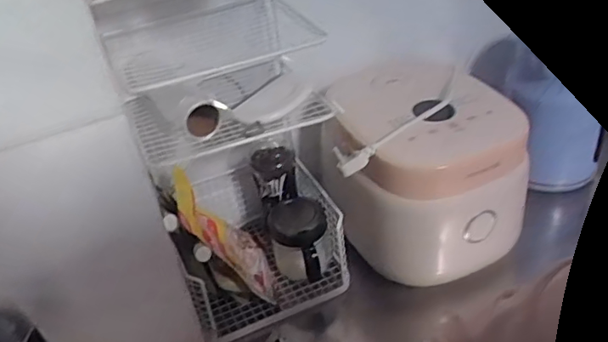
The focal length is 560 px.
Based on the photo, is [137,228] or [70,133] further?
[137,228]

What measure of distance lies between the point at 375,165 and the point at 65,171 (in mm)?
344

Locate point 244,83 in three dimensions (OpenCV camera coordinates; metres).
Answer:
(-0.080, -0.118, 0.763)

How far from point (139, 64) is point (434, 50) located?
540 millimetres

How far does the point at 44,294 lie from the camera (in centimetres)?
54.0

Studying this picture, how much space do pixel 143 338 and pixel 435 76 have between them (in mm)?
523

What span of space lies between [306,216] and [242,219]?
0.573 ft

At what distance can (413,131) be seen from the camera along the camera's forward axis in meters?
0.690

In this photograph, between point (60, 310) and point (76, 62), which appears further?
point (60, 310)

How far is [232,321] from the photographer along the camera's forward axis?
76.0 cm

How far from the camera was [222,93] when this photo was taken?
2.540ft

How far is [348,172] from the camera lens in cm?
66.9

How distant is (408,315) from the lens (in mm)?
789

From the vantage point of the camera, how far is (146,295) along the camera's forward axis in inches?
23.94

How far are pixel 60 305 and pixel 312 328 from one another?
35.9 centimetres

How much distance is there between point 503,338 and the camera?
44.6 centimetres

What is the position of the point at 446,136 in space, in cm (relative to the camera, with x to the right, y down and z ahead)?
(17.6, -4.3, 69.8)

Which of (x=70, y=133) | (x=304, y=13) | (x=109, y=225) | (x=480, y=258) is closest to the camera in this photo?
(x=70, y=133)

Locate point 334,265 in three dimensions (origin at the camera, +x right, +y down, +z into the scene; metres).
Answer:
(0.044, 0.137, 0.814)

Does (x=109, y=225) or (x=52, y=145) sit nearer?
(x=52, y=145)

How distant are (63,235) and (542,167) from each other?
694 mm

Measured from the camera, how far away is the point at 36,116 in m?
0.451

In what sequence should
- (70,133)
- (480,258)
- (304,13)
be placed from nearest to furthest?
(70,133) → (480,258) → (304,13)
